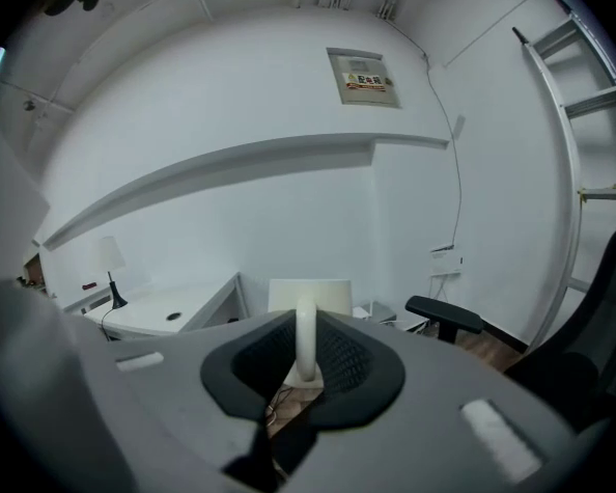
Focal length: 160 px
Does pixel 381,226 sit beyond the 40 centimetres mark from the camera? yes
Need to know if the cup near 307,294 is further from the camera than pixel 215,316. no
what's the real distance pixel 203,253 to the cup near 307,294 About 101.7 centimetres apart.
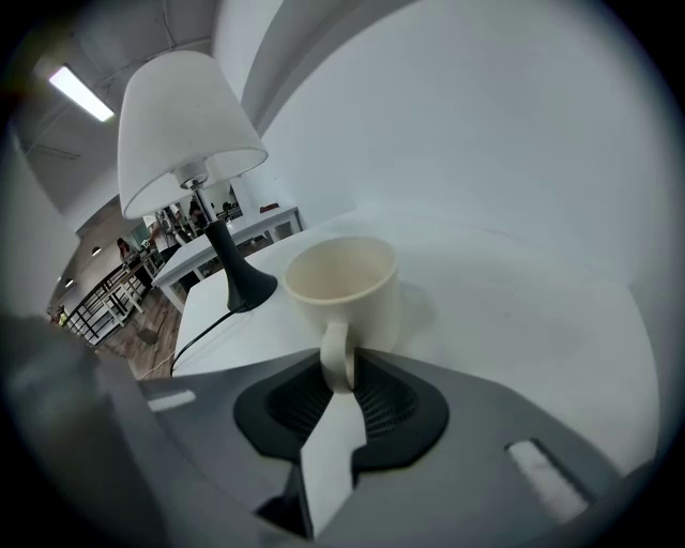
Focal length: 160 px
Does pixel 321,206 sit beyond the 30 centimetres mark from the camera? yes
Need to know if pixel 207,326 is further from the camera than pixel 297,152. no
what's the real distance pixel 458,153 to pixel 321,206 About 61.8 centimetres apart.
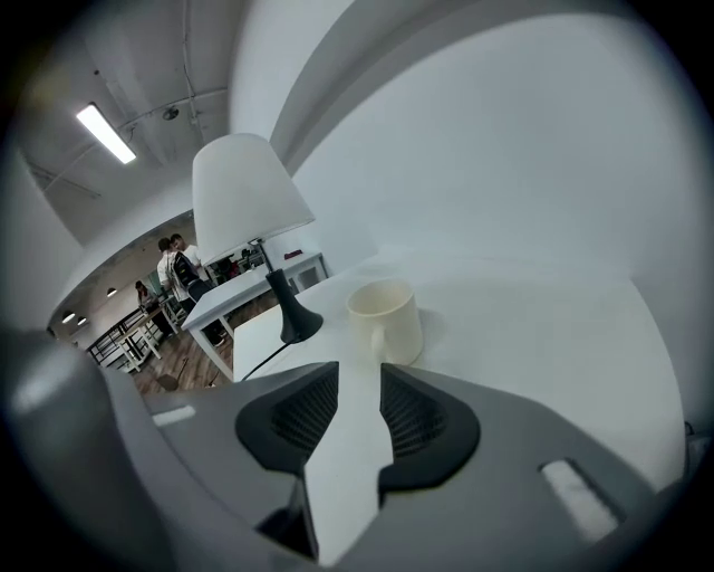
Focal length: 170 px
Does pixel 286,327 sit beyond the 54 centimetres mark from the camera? no
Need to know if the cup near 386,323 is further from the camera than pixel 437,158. no
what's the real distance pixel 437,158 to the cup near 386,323 About 42.5 centimetres apart.
